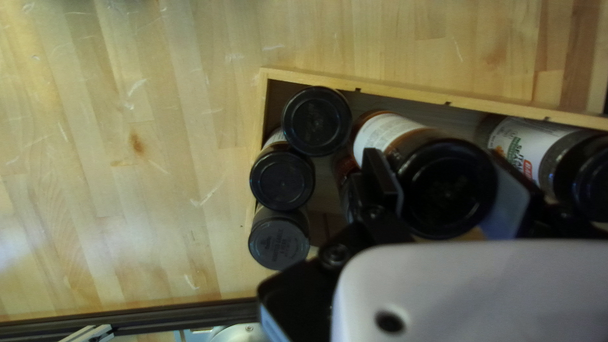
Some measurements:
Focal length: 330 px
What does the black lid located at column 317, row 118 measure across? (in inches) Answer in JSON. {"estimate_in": 1.7}
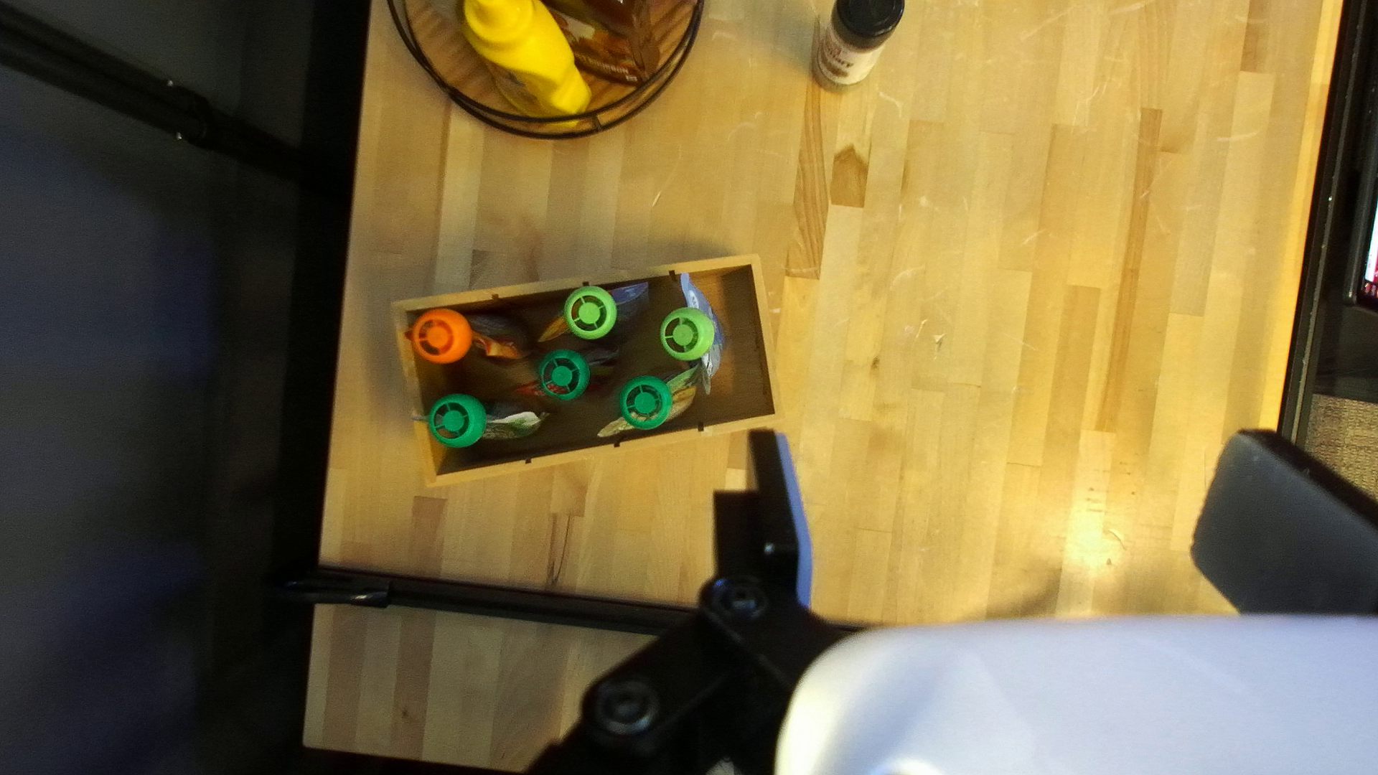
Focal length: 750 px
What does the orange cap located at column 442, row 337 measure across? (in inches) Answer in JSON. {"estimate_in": 1.3}
